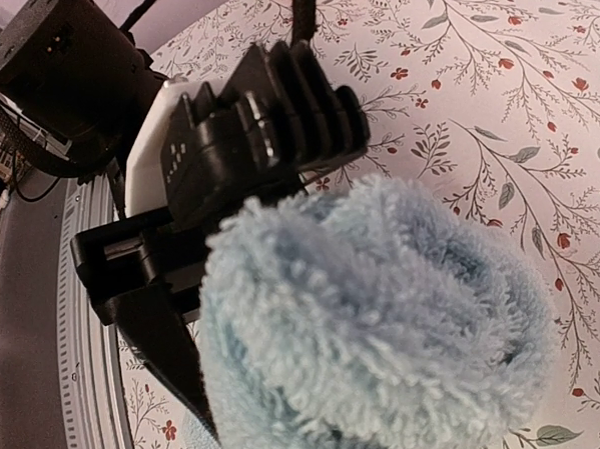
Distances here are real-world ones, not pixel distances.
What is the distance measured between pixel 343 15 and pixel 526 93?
245 mm

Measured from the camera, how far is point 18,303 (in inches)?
18.20

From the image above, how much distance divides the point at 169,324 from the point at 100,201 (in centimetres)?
41.4

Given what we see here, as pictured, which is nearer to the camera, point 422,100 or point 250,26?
point 422,100

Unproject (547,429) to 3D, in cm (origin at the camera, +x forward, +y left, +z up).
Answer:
(14.8, -15.5, -12.9)

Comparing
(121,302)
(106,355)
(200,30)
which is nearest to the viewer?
(121,302)

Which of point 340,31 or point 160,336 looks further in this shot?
point 340,31

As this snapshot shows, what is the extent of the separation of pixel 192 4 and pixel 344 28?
15.56 inches

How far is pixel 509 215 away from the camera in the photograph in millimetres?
211

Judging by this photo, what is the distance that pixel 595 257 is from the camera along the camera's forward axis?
0.172 m

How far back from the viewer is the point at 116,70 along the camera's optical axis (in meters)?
0.122

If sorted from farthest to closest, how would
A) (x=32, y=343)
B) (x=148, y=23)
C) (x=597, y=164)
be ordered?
(x=148, y=23), (x=32, y=343), (x=597, y=164)

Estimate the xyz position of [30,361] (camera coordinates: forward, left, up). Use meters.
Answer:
(0.388, 0.420, -0.214)

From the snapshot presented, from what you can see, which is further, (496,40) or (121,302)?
(496,40)

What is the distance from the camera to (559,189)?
0.199m

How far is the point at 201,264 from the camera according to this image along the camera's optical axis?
4.58 inches

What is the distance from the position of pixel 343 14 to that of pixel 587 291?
1.291ft

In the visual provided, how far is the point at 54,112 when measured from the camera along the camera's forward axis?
0.112 m

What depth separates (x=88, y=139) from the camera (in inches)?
5.33

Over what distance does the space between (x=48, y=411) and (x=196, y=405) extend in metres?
0.438

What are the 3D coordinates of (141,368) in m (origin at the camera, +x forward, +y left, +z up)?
(0.293, 0.157, -0.142)

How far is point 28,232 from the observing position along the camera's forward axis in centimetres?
53.4

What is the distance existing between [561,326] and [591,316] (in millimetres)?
24
